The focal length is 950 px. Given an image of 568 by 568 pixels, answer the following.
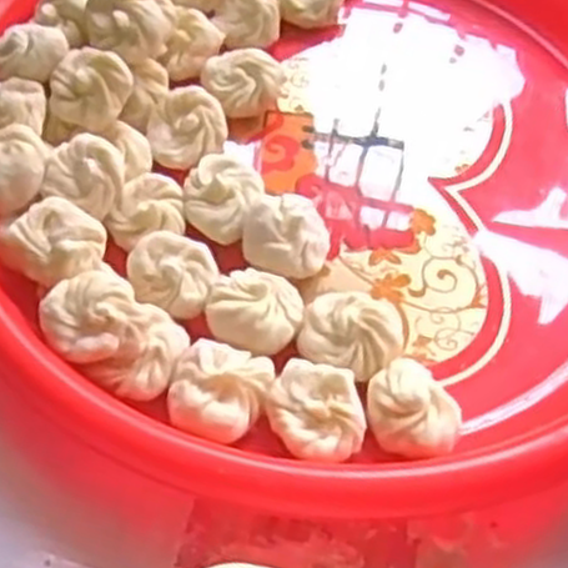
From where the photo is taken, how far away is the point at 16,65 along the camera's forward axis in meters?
0.361

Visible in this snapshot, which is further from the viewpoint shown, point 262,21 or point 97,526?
point 262,21

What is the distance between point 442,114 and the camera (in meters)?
0.400

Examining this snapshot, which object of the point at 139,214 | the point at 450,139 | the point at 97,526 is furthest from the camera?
the point at 450,139

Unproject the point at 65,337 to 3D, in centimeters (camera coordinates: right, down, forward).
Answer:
(-7.1, 1.7, 30.4)

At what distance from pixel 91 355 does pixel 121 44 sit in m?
0.131

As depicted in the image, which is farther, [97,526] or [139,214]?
[139,214]

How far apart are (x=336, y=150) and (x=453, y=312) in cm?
8.5

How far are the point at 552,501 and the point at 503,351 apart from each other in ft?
0.180

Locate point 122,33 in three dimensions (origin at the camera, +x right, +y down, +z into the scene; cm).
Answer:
(-6.2, -9.7, 36.6)

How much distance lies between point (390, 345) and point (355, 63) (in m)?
0.146

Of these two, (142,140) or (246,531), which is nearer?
(246,531)

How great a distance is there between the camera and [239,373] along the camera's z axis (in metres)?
0.311

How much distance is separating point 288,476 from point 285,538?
0.037m

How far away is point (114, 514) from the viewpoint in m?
0.307

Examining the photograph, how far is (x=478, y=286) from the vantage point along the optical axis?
35.9 cm

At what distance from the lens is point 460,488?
284mm

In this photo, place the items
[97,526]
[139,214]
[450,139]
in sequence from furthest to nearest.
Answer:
[450,139]
[139,214]
[97,526]

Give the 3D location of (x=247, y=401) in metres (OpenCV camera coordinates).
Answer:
(-0.012, 0.038, 0.311)

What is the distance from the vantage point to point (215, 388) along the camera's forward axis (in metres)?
0.308

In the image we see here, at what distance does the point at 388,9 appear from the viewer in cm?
43.0

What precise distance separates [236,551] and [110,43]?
19.8cm

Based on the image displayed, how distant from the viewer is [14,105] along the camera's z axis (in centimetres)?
35.3
